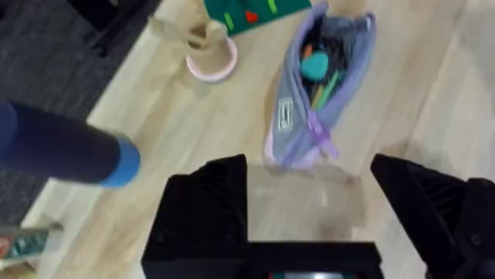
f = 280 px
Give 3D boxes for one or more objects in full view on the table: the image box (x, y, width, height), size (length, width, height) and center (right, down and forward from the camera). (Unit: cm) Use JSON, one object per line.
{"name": "gray pencil case", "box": [265, 2, 111, 166], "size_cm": [21.6, 9.7, 9.9], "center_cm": [9.1, -6.8, 37.0]}

